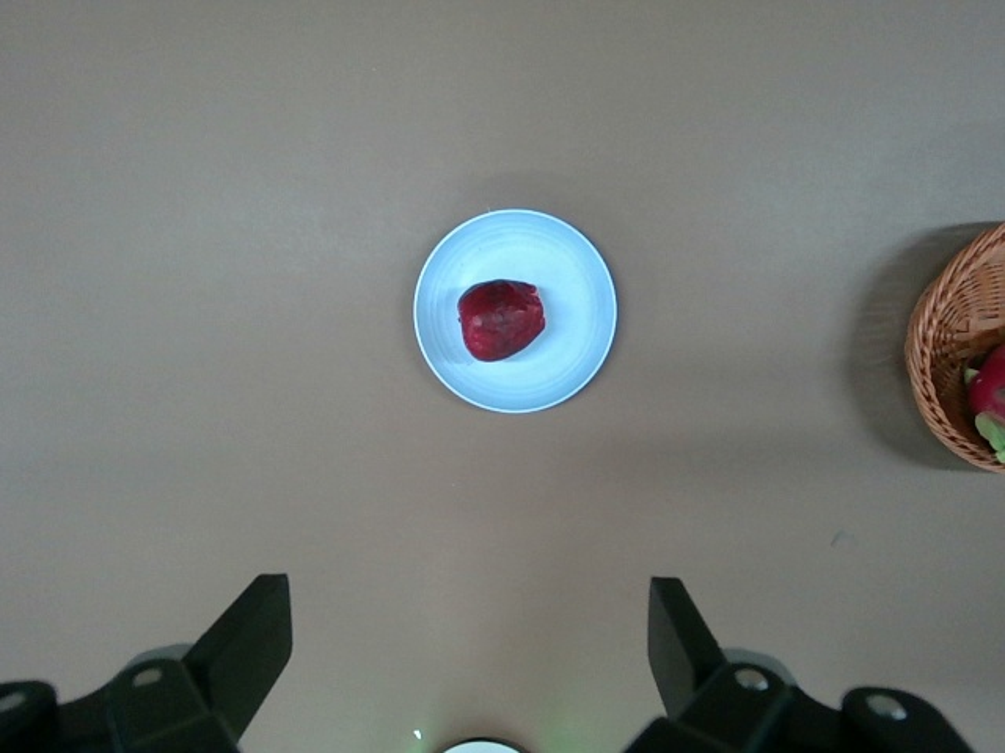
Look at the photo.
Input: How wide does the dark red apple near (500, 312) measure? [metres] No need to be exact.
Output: 0.08 metres
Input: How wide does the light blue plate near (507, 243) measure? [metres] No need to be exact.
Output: 0.20 metres
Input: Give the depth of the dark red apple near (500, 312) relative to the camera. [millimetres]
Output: 547 millimetres
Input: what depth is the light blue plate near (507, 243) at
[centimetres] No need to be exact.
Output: 60 centimetres
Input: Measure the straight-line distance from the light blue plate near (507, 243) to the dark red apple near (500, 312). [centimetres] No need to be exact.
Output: 9 centimetres
